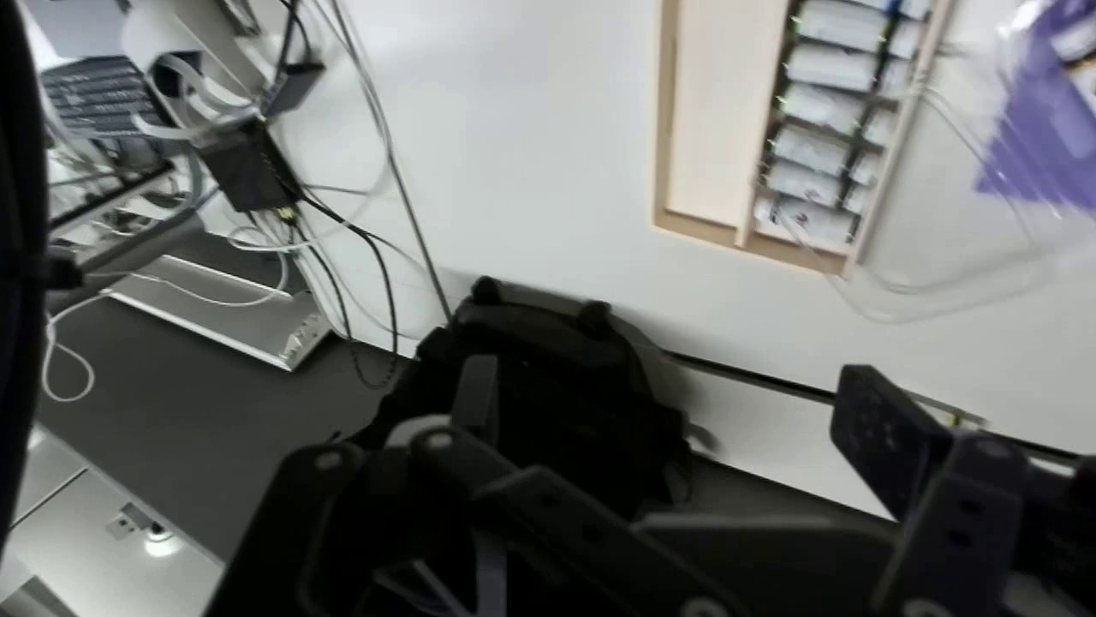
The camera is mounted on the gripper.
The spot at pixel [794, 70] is 1.1 inches above the tabletop.
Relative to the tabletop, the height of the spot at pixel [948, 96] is 0.0 inches.
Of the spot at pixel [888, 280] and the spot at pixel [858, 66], the spot at pixel [888, 280] is lower.
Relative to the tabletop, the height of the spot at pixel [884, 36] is 1.0 inches.
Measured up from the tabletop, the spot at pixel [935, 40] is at 0.9 inches.
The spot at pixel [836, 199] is 1.0 inches above the tabletop.
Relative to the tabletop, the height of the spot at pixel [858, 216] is 0.8 inches.
